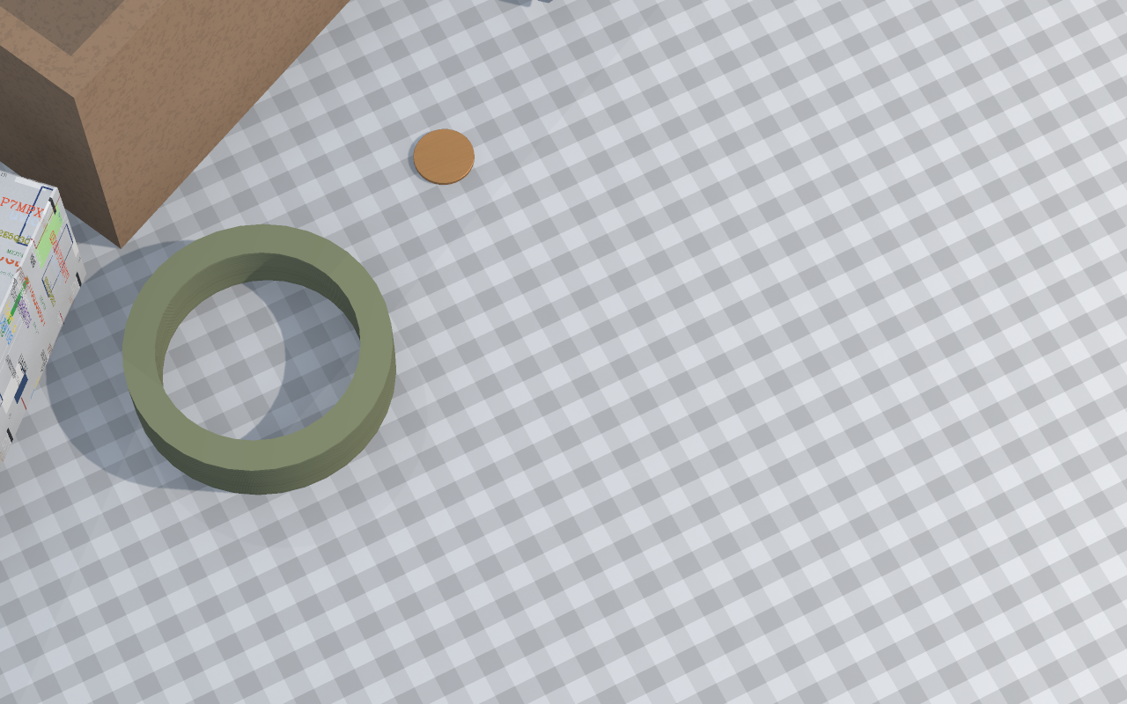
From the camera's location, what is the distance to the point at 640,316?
118.4 cm

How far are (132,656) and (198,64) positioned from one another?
0.219m

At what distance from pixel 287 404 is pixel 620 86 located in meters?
0.184

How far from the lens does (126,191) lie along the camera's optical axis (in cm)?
117.0

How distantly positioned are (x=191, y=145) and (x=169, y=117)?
0.109 feet

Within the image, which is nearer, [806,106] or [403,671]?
[403,671]

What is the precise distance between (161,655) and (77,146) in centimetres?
18.6

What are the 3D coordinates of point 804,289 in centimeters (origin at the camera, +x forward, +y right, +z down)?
(118.8, 9.1, -2.4)

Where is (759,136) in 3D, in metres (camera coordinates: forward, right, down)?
(1.215, 0.076, -0.084)

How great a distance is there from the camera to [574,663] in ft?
3.701

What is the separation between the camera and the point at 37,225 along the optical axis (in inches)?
44.09

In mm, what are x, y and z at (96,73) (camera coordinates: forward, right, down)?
(1092, -163, -97)

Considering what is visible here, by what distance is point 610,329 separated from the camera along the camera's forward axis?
118.2 cm

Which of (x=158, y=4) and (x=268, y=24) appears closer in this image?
(x=158, y=4)

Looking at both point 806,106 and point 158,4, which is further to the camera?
point 806,106

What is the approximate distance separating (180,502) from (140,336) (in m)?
0.063

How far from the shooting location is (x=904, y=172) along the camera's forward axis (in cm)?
120.8

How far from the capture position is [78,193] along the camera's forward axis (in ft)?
3.858

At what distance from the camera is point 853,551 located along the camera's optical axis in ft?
3.756

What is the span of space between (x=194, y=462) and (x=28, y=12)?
214 millimetres

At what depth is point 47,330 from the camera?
1.166m
